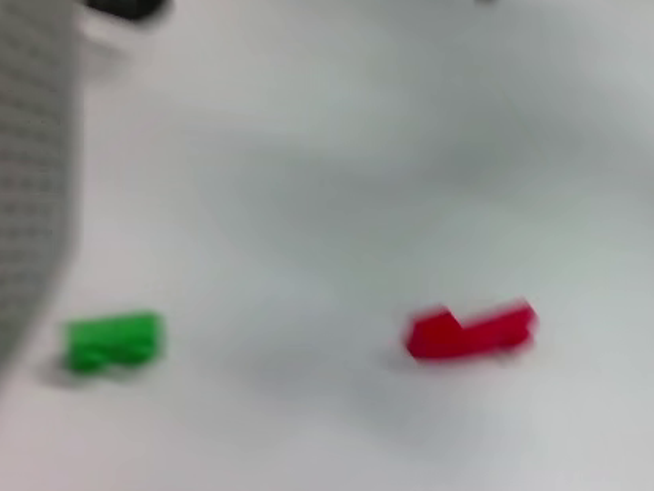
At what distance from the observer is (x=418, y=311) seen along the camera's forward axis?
1.191 ft

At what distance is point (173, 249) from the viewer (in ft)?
1.21

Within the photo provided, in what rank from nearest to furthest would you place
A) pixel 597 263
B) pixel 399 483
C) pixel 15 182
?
pixel 15 182 < pixel 399 483 < pixel 597 263

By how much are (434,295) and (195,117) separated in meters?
0.13

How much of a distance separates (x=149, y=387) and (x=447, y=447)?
102 mm

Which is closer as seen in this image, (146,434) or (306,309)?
(146,434)

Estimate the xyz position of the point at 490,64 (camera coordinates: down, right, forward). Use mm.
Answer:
(-89, 80, 472)

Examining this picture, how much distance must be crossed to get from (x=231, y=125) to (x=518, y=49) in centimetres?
16.0

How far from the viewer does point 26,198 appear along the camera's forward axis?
29.5cm

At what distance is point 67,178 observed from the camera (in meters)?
0.33

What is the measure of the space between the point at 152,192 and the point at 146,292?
0.165ft

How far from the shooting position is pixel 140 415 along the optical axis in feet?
1.05

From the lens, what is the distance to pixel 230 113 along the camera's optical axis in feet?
1.39

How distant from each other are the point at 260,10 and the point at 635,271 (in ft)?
0.72

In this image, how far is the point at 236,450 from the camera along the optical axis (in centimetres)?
31.5

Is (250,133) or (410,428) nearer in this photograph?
(410,428)

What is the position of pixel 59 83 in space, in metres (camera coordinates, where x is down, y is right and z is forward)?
(-0.049, -0.080, 0.296)

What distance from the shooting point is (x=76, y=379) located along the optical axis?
12.83 inches

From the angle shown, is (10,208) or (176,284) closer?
(10,208)

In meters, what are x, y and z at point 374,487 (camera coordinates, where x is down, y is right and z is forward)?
(0.078, 0.015, 0.313)

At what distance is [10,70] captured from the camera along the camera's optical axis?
0.26m

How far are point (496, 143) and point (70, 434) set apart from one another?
0.740 ft

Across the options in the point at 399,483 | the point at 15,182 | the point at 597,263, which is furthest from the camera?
the point at 597,263
